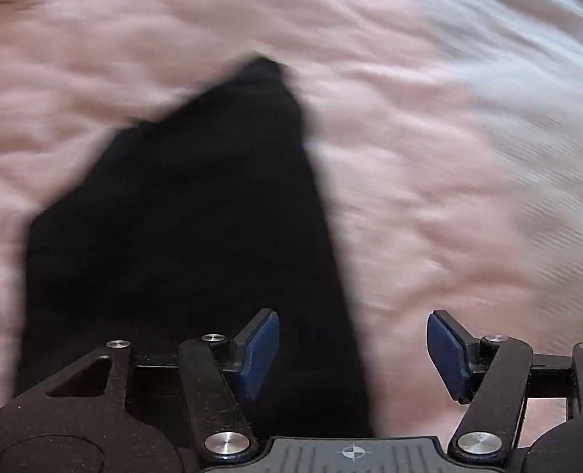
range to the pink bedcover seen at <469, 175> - 279 millimetres.
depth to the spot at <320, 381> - 224 millimetres.
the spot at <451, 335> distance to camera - 108 millimetres.
